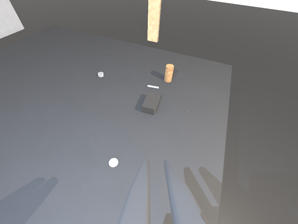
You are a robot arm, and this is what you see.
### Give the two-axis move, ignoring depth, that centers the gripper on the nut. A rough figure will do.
0.16 meters left / 0.05 meters up

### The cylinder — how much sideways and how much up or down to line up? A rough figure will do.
0.06 meters right / 0.06 meters up

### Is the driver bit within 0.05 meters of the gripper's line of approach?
yes

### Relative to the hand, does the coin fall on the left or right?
left

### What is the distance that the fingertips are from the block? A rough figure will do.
0.26 meters

